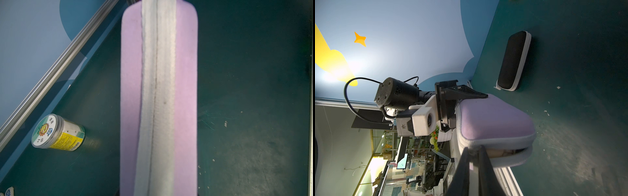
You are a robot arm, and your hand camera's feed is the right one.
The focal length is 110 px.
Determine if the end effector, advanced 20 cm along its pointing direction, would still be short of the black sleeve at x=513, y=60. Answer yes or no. Yes
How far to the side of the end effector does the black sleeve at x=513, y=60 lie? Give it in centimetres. Right: 12.7 cm
